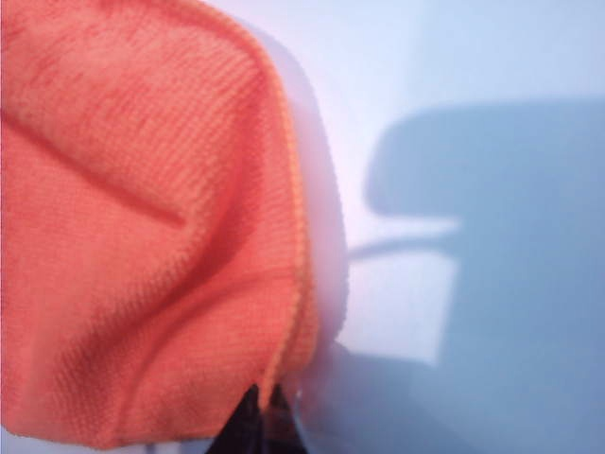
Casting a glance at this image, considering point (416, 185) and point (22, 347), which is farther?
point (22, 347)

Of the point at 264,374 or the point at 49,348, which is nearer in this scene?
the point at 264,374

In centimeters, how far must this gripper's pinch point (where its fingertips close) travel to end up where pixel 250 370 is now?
0.9

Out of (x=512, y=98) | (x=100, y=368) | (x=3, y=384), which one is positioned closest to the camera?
(x=512, y=98)

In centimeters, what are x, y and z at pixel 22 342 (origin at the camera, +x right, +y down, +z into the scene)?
(-9.4, 3.9, 14.2)

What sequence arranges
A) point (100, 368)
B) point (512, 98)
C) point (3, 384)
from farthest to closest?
point (3, 384) → point (100, 368) → point (512, 98)

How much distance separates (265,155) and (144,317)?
0.183ft

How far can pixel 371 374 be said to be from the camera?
113mm

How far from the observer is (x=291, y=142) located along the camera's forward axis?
0.335 feet

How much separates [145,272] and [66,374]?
0.041 m

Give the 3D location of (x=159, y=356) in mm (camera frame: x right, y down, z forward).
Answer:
(-40, 35, 117)

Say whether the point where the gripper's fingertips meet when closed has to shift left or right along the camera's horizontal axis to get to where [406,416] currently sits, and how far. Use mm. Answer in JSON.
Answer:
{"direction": "right", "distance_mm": 34}

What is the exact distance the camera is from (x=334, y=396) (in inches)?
4.59

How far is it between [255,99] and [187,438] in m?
0.093

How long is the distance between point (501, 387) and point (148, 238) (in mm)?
96

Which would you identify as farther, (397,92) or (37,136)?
(37,136)

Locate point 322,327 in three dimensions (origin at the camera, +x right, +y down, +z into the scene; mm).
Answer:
(4, 28, 117)

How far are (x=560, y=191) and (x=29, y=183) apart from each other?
151mm

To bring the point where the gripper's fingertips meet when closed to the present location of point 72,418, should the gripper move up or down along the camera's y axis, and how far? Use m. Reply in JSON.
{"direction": "down", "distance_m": 0.019}

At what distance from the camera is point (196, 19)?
0.365ft

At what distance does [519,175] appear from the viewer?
9.9 centimetres

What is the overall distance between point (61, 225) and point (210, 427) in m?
0.076

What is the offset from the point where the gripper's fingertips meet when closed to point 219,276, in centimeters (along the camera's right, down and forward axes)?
(-1.4, -2.4, 1.6)

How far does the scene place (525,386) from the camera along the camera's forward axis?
101 millimetres

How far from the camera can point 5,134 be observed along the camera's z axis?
13.9 centimetres

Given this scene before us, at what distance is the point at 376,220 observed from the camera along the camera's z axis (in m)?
0.110

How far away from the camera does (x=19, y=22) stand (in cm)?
12.6
